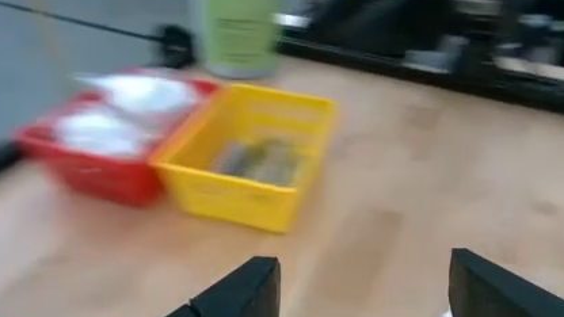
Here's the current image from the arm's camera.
- line length the surface at (124, 126) to the surface at (255, 287): 33.5 centimetres
- line length the surface at (312, 122) to the surface at (303, 35): 30.6 centimetres
- line length the surface at (273, 37) to the surface at (506, 148): 32.4 centimetres
- the surface at (255, 287) z-depth: 8.1 centimetres
- closer one (the surface at (124, 126), the surface at (506, 148)): the surface at (124, 126)
